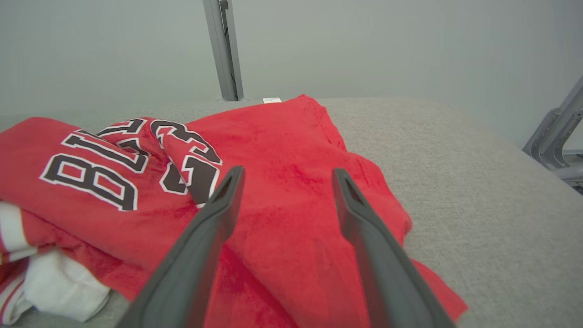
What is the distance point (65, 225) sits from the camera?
0.124 metres

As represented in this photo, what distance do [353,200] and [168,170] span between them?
16.3 centimetres

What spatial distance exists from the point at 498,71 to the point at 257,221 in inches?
31.69

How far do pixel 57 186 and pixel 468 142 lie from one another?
38.0 centimetres

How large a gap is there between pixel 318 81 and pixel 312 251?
58.0 centimetres

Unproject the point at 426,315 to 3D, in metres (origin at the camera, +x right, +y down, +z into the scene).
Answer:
(0.033, 0.037, 0.052)

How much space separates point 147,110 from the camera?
1.108 ft

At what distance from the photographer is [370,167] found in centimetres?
20.6

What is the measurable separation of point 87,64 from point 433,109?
834mm

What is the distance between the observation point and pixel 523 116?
665 mm

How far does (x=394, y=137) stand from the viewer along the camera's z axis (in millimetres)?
262

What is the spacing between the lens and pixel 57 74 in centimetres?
59.5

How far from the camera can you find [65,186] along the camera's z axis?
0.138m

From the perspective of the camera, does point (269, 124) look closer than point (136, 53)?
Yes

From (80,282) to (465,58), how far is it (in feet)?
2.718

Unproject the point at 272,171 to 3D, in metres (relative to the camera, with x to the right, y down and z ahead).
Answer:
(-0.016, 0.009, 0.195)

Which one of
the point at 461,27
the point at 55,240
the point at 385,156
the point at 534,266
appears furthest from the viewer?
the point at 461,27

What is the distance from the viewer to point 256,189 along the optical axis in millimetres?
177

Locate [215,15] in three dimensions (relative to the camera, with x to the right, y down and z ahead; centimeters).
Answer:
(-18.4, -36.0, 54.0)

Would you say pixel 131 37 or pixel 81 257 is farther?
pixel 131 37

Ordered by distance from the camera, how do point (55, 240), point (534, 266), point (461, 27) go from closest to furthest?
point (55, 240), point (534, 266), point (461, 27)

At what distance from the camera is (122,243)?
130mm

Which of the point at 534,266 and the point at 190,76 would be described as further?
the point at 190,76
